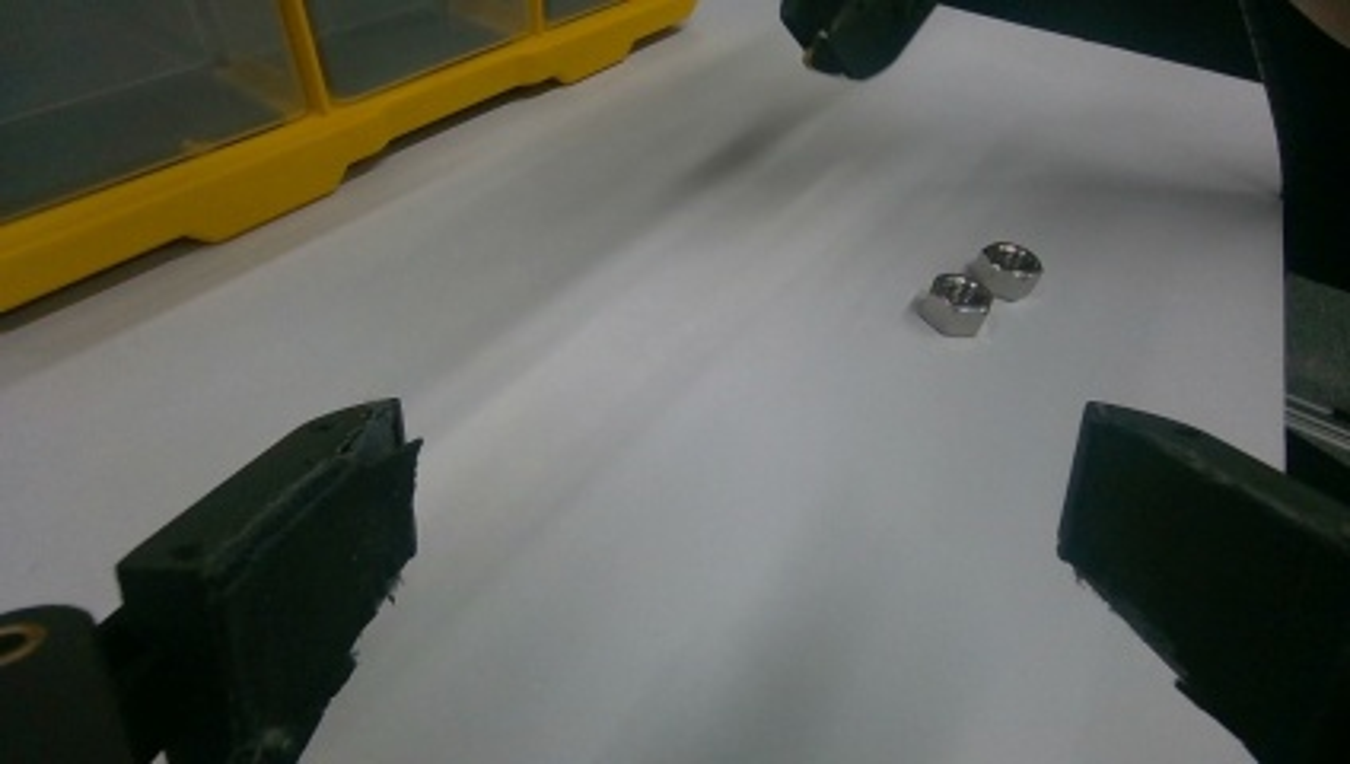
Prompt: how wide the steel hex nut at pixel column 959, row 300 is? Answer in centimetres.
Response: 2.0 cm

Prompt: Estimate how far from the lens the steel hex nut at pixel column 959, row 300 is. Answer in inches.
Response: 9.5 in

